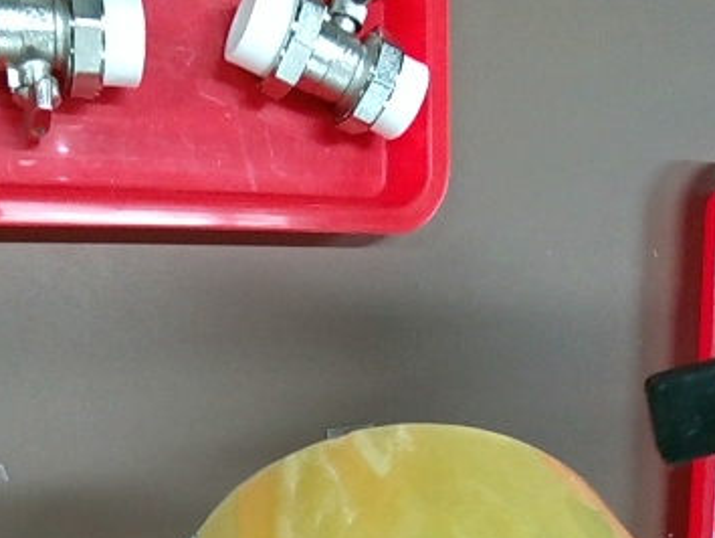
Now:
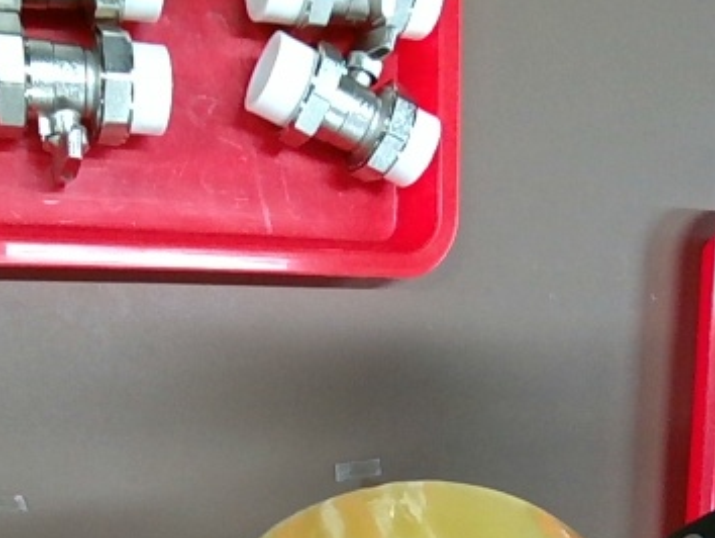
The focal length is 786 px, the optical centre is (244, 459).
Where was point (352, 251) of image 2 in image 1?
[339, 207]
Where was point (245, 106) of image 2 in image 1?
[225, 56]
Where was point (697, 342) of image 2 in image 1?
[701, 299]
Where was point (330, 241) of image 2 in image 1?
[317, 198]
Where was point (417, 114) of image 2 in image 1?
[403, 61]
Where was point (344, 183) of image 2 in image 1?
[330, 137]
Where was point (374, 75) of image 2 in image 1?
[359, 21]
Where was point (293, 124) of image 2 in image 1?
[274, 73]
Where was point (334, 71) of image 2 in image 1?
[315, 17]
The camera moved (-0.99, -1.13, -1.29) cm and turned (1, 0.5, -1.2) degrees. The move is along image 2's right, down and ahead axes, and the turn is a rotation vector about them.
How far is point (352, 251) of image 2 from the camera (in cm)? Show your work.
Match in image 1: (339, 207)
Lens distortion: small
Corrected for the turn = (339, 207) rotated by (-1, -0.5, 1.2) degrees = (337, 224)
Disparity in y = 224 - 251 = -27 px
Pixels from centre = 224 - 459 = -235 px
Depth = (focal length * move down - pixels from centre * move ahead) / disparity = (786 * (-1.13) - (-235) * (-1.29)) / (-27) = (-888.18 - 303.15) / (-27) = -1191.33 / (-27) = 44.1 cm
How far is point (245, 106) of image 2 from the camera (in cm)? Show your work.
Match in image 1: (225, 56)
Lens distortion: small
Corrected for the turn = (225, 56) rotated by (-1, -0.5, 1.2) degrees = (227, 73)
Disparity in y = 73 - 106 = -33 px
Pixels from centre = 73 - 459 = -386 px
Depth = (focal length * move down - pixels from centre * move ahead) / disparity = (786 * (-1.13) - (-386) * (-1.29)) / (-33) = (-888.18 - 497.94) / (-33) = -1386.12 / (-33) = 42.0 cm
